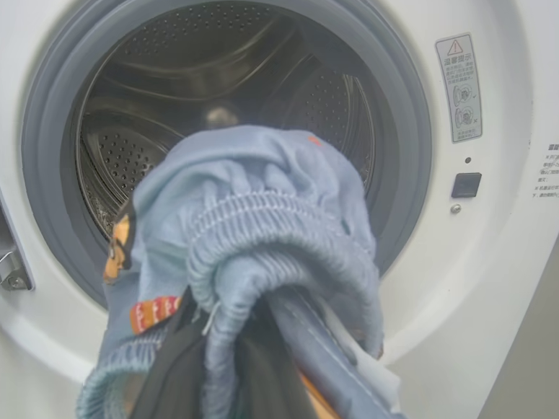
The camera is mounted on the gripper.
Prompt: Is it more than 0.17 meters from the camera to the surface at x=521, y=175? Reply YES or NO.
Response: YES

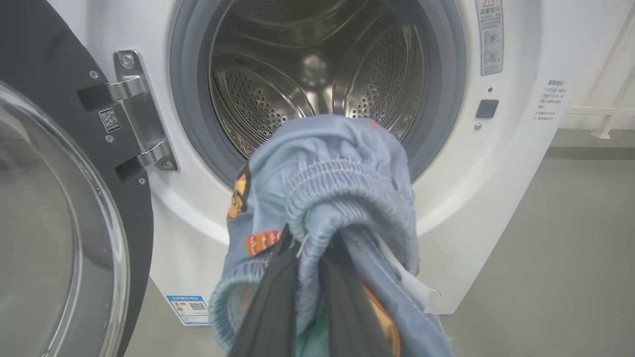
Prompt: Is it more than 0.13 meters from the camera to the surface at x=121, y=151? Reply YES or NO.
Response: YES

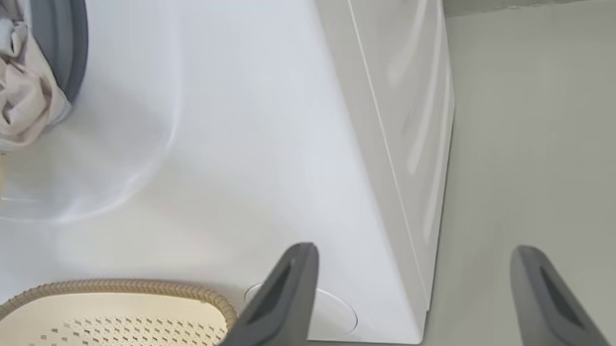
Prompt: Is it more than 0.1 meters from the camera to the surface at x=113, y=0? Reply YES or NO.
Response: YES

